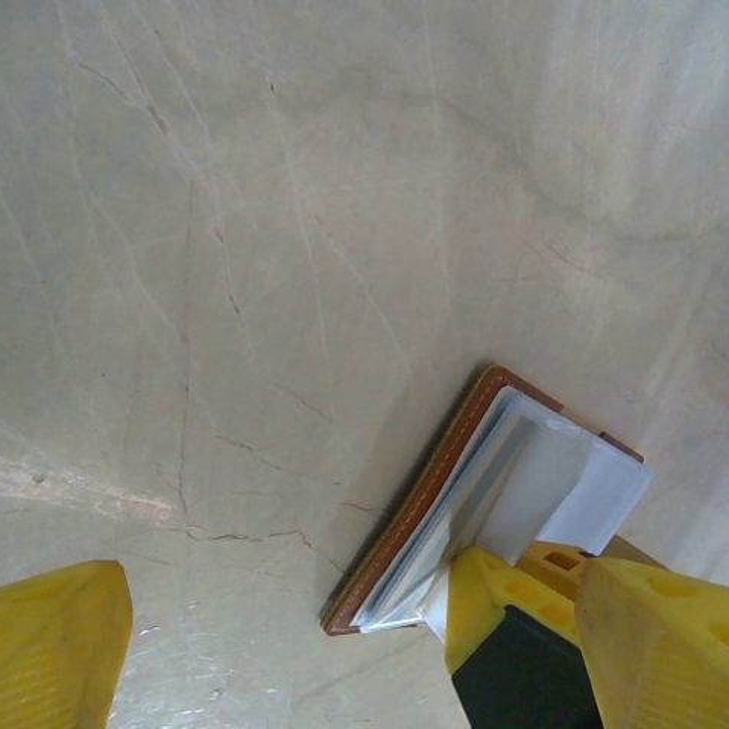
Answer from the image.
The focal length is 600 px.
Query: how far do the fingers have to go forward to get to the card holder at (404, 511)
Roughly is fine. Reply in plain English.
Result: The card holder at (404, 511): 3 inches.
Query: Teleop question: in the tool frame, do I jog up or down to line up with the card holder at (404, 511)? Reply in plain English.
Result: Go down.
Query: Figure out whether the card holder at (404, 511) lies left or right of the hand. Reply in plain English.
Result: Confirmed: right.
